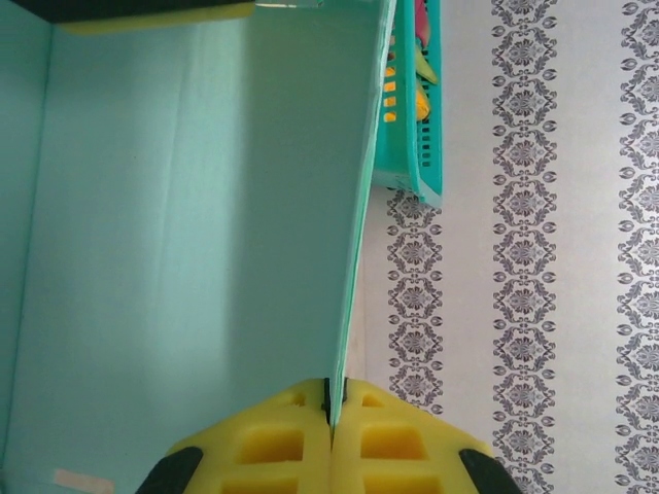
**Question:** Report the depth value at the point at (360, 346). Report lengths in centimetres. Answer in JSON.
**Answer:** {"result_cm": 54.1}

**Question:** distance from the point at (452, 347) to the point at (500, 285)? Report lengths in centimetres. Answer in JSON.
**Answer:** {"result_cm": 10.0}

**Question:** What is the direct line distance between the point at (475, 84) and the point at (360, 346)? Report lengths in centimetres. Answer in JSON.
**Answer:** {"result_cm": 36.2}

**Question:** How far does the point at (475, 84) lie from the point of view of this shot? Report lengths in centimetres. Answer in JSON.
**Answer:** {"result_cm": 49.5}

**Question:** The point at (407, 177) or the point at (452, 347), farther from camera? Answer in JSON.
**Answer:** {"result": "point at (452, 347)"}

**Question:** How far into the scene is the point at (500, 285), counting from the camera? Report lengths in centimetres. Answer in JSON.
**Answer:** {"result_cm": 50.0}

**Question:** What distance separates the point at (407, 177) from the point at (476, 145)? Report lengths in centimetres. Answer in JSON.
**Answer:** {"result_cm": 25.9}

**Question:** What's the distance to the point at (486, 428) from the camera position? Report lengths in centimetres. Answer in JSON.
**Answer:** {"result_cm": 51.5}

